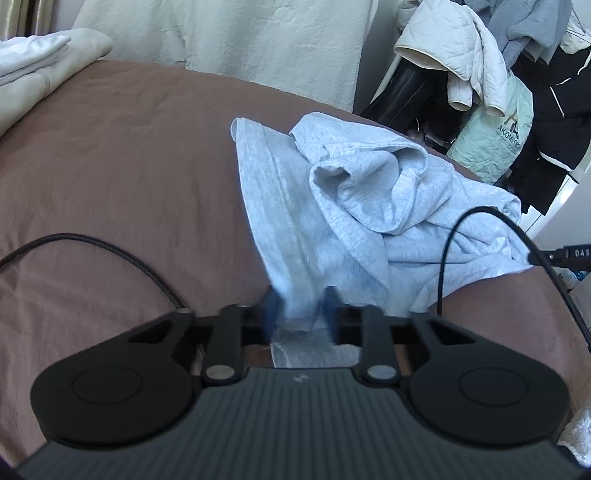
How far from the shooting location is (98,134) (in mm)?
212

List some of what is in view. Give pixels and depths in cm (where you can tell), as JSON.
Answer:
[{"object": "black cable", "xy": [112, 249]}, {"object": "brown bed cover", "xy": [122, 177], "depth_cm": 19.0}, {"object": "crumpled light grey garment", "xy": [343, 206]}]

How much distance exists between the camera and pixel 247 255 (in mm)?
187

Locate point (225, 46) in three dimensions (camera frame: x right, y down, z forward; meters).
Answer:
(-0.166, -0.428, 0.503)

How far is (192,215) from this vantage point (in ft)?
0.631

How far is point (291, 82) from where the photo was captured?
60.0 centimetres

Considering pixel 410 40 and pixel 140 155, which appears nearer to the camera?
pixel 140 155

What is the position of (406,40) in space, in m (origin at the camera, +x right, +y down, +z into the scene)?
(0.312, -0.568, 0.611)

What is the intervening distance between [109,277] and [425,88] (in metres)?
0.961

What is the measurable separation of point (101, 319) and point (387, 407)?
0.491 feet

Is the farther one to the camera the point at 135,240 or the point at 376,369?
the point at 135,240

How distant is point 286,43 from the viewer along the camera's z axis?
53.9 centimetres

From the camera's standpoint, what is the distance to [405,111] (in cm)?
80.8

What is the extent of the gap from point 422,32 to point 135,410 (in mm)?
918

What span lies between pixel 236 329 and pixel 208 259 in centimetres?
10.2

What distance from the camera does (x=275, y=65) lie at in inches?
22.33

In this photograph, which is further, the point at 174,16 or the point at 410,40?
the point at 410,40

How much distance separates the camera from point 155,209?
7.25 inches
